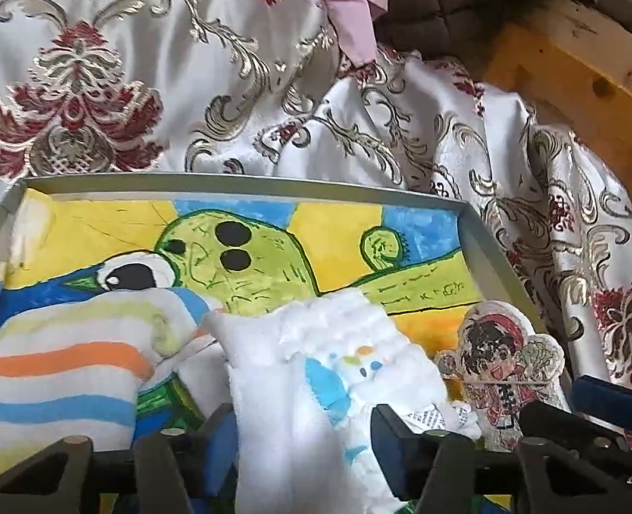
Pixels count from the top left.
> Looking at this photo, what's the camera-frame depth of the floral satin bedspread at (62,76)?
29.0 cm
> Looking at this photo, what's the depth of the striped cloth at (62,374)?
16.1 cm
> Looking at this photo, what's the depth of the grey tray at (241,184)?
31.3 cm
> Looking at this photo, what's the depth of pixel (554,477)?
7.8 cm
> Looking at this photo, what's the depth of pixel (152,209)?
29.2 cm
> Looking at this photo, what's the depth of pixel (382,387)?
20.2 cm
